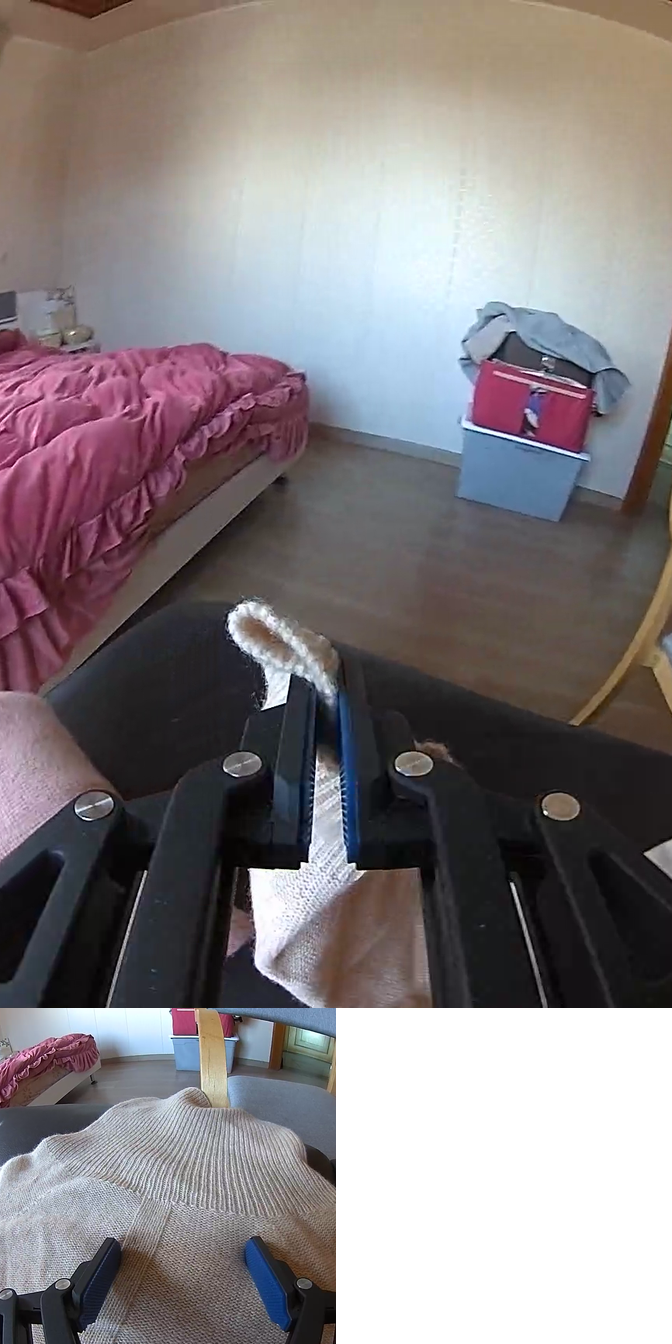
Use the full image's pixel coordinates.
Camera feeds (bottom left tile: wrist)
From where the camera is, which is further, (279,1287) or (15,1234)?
(15,1234)

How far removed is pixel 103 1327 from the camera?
0.276ft

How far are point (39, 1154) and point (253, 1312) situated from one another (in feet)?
0.70

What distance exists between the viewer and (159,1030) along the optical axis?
186.0 centimetres

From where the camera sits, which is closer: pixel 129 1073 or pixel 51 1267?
pixel 51 1267

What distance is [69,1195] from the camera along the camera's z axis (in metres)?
0.15

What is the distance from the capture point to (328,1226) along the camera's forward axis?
10.8 cm

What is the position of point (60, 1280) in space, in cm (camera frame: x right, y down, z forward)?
(-4.5, 4.2, 7.2)

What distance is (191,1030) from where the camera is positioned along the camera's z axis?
147.9 cm

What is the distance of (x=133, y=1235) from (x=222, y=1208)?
0.06 meters

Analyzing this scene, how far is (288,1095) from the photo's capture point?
440mm

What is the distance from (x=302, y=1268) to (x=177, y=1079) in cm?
177.6

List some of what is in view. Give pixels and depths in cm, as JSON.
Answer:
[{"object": "beige sweater", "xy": [185, 1196], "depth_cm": 13.6}]

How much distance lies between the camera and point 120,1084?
5.504 feet

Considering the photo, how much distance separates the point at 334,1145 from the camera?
302mm

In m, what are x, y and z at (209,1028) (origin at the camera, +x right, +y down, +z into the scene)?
(0.051, -0.195, 0.230)

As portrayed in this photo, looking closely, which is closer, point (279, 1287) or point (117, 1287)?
point (279, 1287)

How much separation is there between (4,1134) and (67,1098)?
62.34 inches
